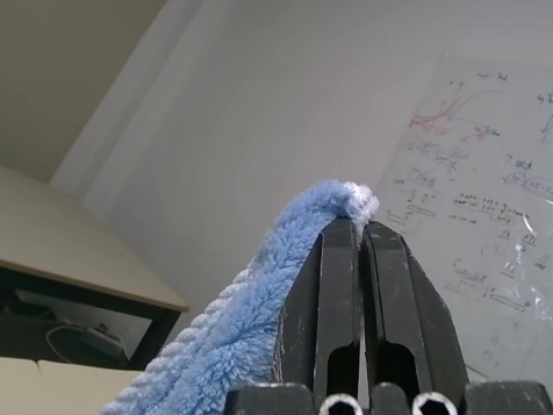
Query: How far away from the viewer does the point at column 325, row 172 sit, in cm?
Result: 183.9
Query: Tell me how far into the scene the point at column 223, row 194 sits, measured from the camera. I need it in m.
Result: 2.132
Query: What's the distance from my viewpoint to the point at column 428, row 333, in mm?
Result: 83
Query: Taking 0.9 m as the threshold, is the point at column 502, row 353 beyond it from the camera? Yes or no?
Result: Yes.
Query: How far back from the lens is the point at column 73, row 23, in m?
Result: 2.379
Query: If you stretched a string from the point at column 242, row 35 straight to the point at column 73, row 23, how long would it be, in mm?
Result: 864
